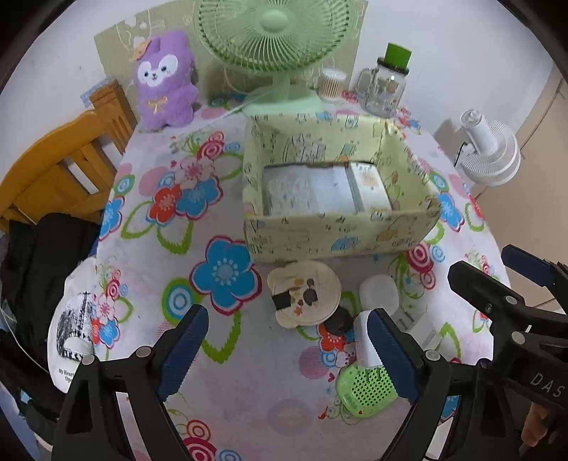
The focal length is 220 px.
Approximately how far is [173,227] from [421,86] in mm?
781

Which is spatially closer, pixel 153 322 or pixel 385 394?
pixel 385 394

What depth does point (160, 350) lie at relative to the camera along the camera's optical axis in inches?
2.75

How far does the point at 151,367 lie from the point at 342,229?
171 millimetres

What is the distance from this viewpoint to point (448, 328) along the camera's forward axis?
8.94 inches

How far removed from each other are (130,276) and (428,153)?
0.598 m

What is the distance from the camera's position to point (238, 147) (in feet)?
1.115

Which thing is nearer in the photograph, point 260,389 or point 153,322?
point 260,389

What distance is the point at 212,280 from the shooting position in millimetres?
246

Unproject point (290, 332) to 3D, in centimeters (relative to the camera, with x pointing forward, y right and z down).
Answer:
(22.7, 0.5, 9.4)

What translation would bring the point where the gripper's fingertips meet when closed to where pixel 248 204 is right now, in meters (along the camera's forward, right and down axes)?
(0.045, -0.031, -0.070)

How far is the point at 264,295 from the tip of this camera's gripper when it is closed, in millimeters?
116

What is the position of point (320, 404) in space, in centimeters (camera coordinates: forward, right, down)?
(19.3, 3.8, 17.3)

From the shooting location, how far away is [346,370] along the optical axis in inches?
8.05

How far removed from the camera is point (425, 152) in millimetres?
373

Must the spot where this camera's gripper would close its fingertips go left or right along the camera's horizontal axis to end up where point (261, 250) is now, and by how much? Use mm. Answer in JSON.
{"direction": "left", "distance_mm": 25}

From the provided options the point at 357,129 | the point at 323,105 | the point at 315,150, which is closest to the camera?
the point at 357,129

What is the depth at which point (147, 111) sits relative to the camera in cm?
31.3

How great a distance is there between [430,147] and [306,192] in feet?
1.212

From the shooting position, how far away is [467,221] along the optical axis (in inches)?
11.98

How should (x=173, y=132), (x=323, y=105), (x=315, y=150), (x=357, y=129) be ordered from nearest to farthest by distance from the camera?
(x=357, y=129)
(x=315, y=150)
(x=173, y=132)
(x=323, y=105)

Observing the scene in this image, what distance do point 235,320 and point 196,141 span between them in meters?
0.324

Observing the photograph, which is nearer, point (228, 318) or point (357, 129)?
point (228, 318)

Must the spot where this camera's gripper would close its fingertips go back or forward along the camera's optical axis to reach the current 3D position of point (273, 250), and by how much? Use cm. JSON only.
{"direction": "forward", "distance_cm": 8.8}

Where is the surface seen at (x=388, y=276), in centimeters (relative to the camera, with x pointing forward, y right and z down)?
(24.0, 12.3, 3.5)

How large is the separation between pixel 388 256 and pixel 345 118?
19.0 cm

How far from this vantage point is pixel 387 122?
23.9 centimetres
